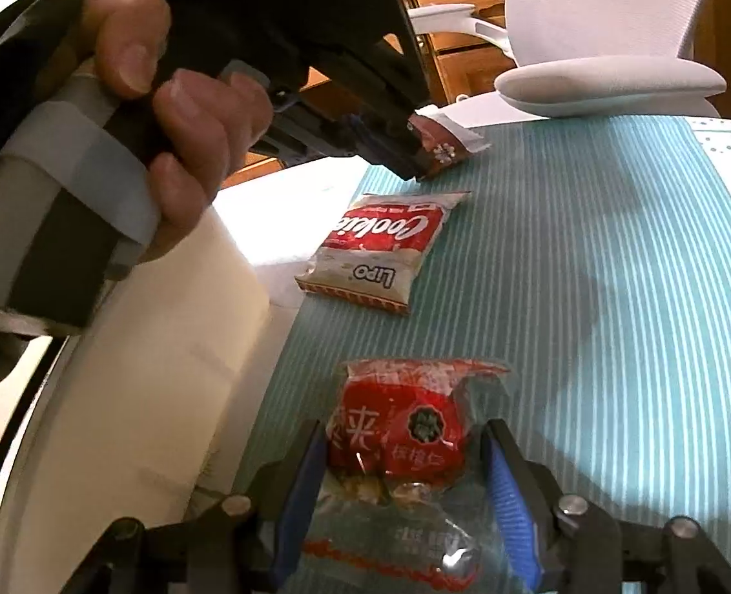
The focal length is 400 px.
[request] i need the depth for the point at (x=99, y=421)
Give it in centimeters. Just the number.
[reply] 11.3
[request] between the point at (x=680, y=46) and the point at (x=279, y=538) which is further from camera
[reply] point at (x=680, y=46)
[request] From where this photo was taken, how far away is the point at (x=401, y=179)? Give it in centimeters. Just the number.
[reply] 24.5
[request] Camera distance of the point at (x=444, y=481)? Give it in centimeters. Just the number.
[reply] 10.0
[request] How far does the point at (x=145, y=326) lie from the point of view of this shot? Give it in centimeters. Just the number.
[reply] 13.5
[request] Along the viewing direction, how far away is the point at (x=339, y=275)? Give it in centimeters. Just the number.
[reply] 18.6
[request] The point at (x=680, y=46) from the point at (x=444, y=481), distance? Give it in centimeters. Just the number.
[reply] 48.1
